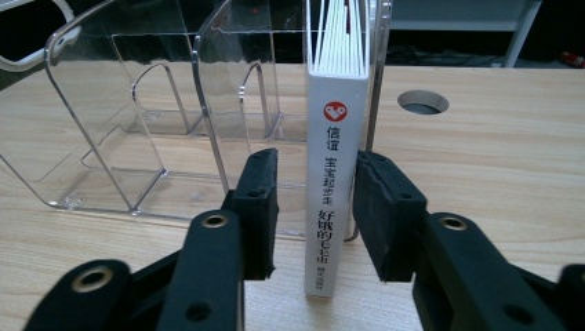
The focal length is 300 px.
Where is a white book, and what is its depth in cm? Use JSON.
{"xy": [327, 122], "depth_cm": 8.4}
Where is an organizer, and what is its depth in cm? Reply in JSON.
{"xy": [95, 144], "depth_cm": 17.7}
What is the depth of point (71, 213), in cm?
23.2
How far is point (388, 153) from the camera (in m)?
0.254
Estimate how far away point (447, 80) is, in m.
0.340
